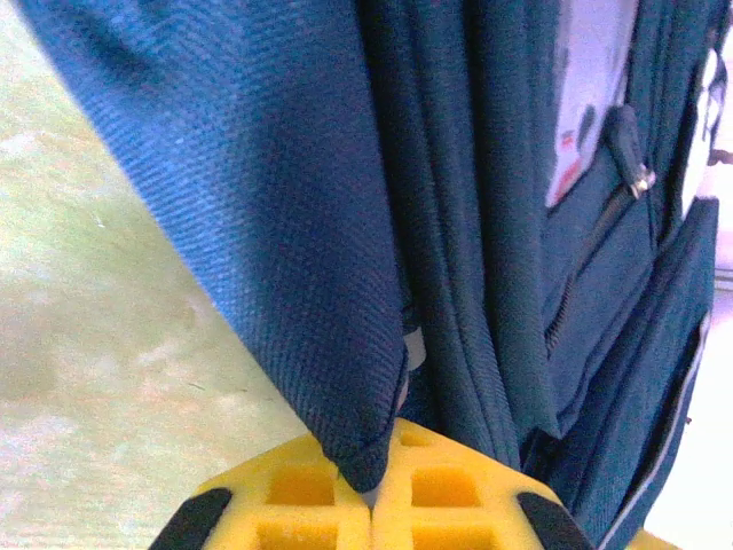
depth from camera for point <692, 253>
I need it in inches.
About 10.3 inches from the camera.
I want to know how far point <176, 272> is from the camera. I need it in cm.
I'd say 13.1 centimeters.
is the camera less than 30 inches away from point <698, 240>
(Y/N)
Y
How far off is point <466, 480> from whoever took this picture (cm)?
That's 6.9 centimeters.
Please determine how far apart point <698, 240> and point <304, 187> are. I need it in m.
~0.286 meters
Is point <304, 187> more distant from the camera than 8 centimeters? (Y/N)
N
